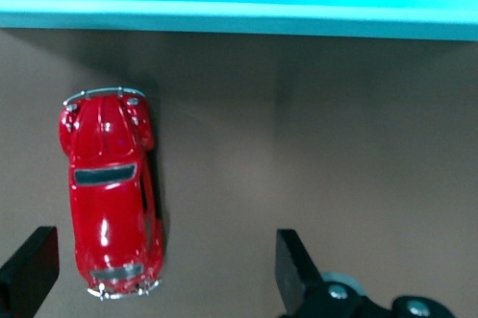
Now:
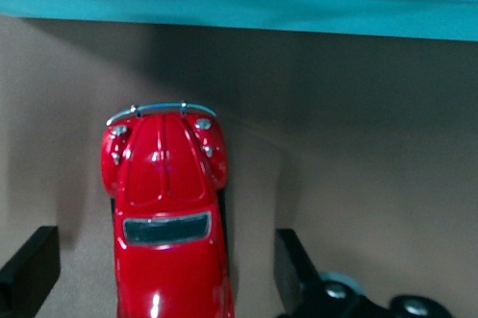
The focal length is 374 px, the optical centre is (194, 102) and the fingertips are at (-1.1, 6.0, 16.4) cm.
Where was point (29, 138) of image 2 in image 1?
[7, 117]
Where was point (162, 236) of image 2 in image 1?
[101, 179]
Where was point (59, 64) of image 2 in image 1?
[28, 61]
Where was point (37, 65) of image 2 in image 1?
[12, 62]
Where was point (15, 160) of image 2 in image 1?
out of view
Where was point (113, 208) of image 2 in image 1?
[68, 164]
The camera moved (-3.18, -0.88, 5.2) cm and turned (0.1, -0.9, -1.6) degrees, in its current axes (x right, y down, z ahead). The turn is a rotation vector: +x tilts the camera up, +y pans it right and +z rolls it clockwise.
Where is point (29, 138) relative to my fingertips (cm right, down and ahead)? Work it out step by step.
Match in image 1: (7, 117)
Lens distortion: small
With the camera's turn undone = (7, 117) rotated by (-0.1, 0.9, 1.6) degrees = (14, 112)
Parallax in y = 112 - 138 = -26 px
Pixels from centre = 112 - 102 = 10 px
Depth = (focal length * move down - pixels from centre * move ahead) / parallax = (374 * (-0.88) - 10 * 5.2) / (-26) = (-329.12 - 52) / (-26) = -381.12 / (-26) = 14.7 cm
Right of the camera = (x - centre x) * depth / focal length = (29 - 194) * 14.7 / 374 = -6.5 cm
Down from the camera = (y - centre y) * depth / focal length = (138 - 102) * 14.7 / 374 = 1.4 cm
Offset = (right, down, depth) - fingertips = (-6.5, 1.4, 14.7) - (-1.1, 6.0, 16.4) = (-5.4, -4.6, -1.7) cm
Between the fingers? no
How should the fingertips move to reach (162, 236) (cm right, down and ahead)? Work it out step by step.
Match in image 1: (101, 179)
Lens distortion: small
With the camera's turn undone = (101, 179) rotated by (-0.1, 0.9, 1.6) degrees = (105, 177)
Parallax in y = 177 - 236 = -59 px
Pixels from centre = 177 - 102 = 75 px
Depth = (focal length * move down - pixels from centre * move ahead) / parallax = (374 * (-0.88) - 75 * 5.2) / (-59) = (-329.12 - 390) / (-59) = -719.12 / (-59) = 12.2 cm
Right of the camera = (x - centre x) * depth / focal length = (162 - 194) * 12.2 / 374 = -1.0 cm
Down from the camera = (y - centre y) * depth / focal length = (236 - 102) * 12.2 / 374 = 4.4 cm
Offset = (right, down, depth) - fingertips = (-1.0, 4.4, 12.2) - (-1.1, 6.0, 16.4) = (0.1, -1.6, -4.2) cm
Between the fingers? no
